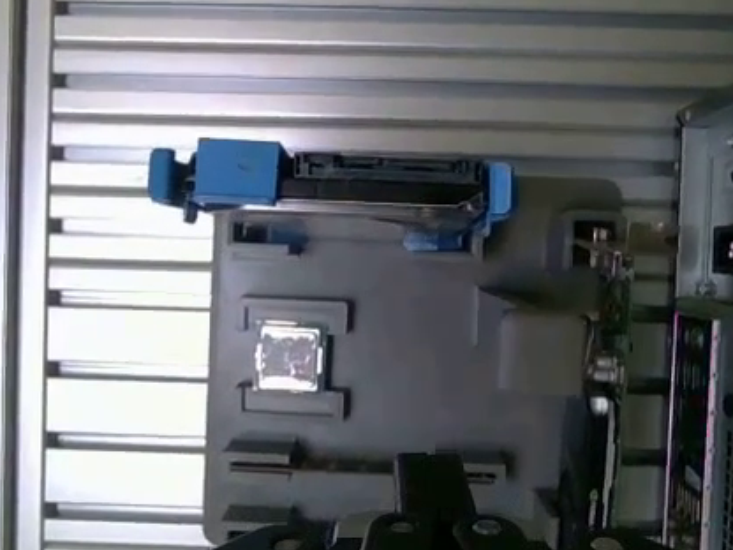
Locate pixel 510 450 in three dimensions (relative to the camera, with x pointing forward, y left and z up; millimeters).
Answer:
(371, -77, -93)

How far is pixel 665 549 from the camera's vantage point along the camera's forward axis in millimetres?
107

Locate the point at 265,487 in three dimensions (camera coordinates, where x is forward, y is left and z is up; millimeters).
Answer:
(375, 54, -113)

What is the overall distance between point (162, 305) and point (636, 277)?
25.8cm

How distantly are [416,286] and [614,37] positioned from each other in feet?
0.563

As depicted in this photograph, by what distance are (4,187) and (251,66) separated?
150mm

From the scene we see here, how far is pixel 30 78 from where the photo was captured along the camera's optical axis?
1.246 ft

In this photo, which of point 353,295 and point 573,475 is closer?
point 573,475

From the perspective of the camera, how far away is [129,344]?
384 millimetres

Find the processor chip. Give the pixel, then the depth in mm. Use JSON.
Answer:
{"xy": [286, 355], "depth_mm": 362}

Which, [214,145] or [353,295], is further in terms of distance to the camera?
[353,295]

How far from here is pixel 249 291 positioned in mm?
372

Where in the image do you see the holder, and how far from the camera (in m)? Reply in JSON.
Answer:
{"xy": [397, 342], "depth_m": 0.371}

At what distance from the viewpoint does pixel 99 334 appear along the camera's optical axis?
15.14 inches

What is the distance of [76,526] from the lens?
389 mm

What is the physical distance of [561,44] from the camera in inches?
14.62

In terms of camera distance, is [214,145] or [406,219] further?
[406,219]

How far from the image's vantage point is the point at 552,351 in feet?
0.765

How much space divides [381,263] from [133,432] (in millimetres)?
166
